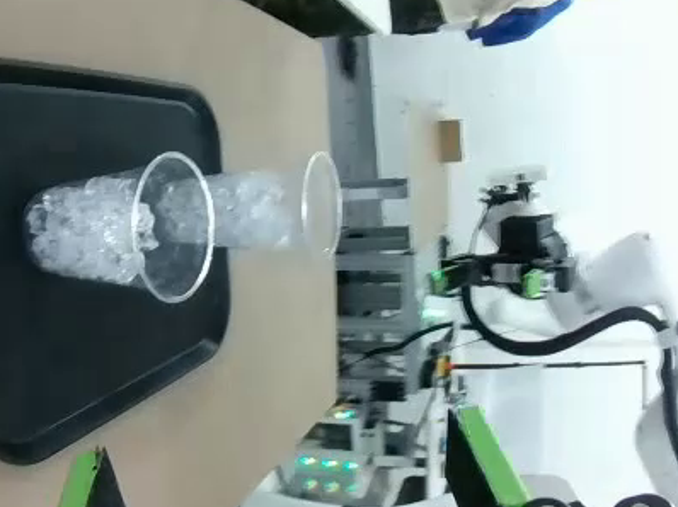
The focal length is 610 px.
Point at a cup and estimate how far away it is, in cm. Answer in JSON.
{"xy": [103, 228], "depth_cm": 35.6}
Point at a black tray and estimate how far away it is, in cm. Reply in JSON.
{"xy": [53, 353], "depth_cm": 42.2}
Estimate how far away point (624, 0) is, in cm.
301.2
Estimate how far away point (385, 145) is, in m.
3.90
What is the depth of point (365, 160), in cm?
403.1
